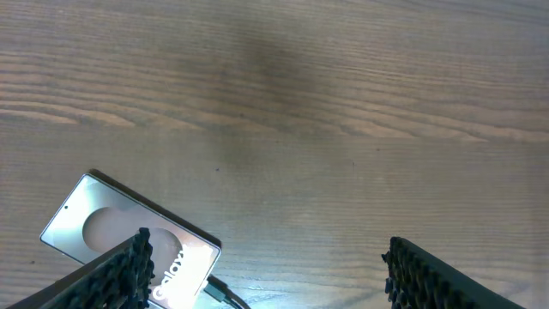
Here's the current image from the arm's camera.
(1) What is the remaining forward travel for the fingers to reach the phone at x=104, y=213?
Solution: 15.4 centimetres.
